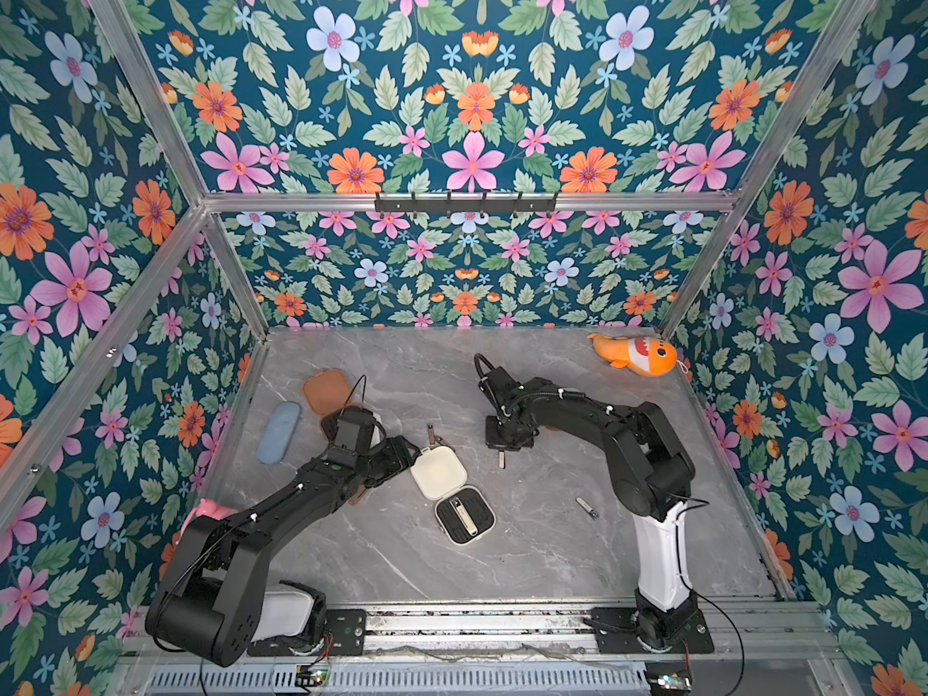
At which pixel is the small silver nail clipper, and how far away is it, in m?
(590, 511), 0.887 m
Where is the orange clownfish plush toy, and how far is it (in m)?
(644, 355), 1.061 m
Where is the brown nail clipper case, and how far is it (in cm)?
(325, 391), 107.2 cm
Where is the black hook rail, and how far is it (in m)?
(412, 205), 0.940 m
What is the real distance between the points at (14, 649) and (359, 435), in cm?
52.2
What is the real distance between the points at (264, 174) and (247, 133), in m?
0.087
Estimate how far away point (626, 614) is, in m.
0.764
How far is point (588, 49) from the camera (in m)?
0.736
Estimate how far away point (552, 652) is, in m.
0.739
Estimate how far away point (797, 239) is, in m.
0.816
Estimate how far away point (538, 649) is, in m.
0.738
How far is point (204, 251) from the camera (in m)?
1.002
